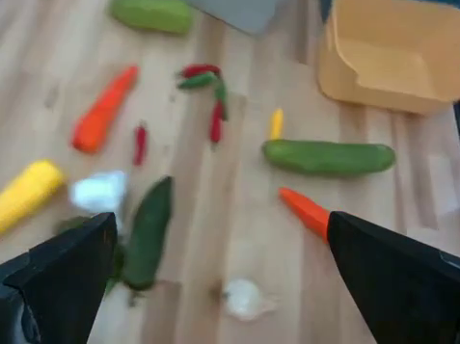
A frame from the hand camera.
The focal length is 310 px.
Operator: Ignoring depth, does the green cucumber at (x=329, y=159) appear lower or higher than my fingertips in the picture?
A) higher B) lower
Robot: A) higher
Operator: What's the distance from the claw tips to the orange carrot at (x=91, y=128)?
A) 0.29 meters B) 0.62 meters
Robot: A) 0.29 meters
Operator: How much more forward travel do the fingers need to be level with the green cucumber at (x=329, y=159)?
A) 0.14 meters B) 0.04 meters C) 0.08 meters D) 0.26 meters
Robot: D) 0.26 meters
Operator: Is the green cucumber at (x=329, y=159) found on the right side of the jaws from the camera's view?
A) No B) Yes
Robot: B) Yes
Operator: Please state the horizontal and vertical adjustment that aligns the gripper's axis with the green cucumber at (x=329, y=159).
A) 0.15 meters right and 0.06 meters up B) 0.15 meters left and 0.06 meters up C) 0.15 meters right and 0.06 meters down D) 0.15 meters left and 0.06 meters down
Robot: C) 0.15 meters right and 0.06 meters down
